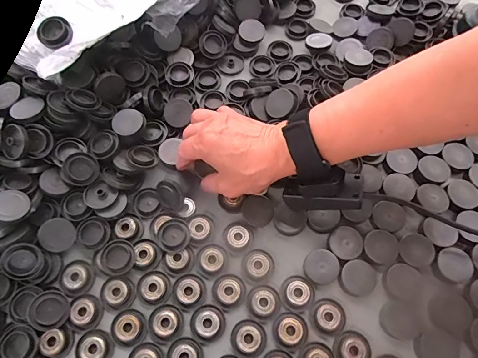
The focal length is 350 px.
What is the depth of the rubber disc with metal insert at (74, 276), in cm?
33.7
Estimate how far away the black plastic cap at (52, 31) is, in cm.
34.4
